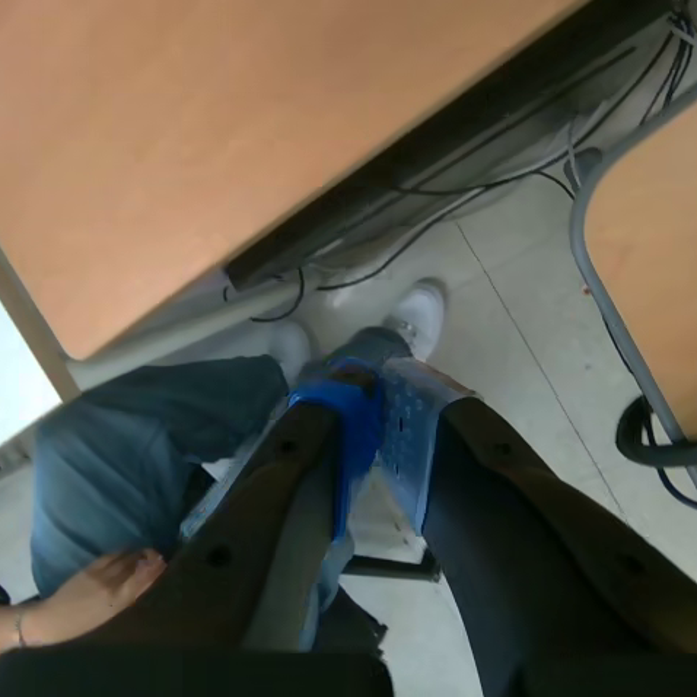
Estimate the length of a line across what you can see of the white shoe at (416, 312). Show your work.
Actual span ≈ 10.3 cm
Edge pixels: (402, 298), (439, 335)
Apparent span = √((439 - 402)² + (335 - 298)²) = 52 px
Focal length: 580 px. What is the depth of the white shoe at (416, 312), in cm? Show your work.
Distance = focal length × actual span / apparent span = 580 × 10.3 / 52 = 114.9 cm
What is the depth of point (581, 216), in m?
0.34
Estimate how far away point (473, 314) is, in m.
1.12
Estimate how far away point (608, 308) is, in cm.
35.2
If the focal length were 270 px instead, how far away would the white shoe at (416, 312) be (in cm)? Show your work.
Distance = focal length × actual span / apparent span = 270 × 10.3 / 52 = 53.5 cm
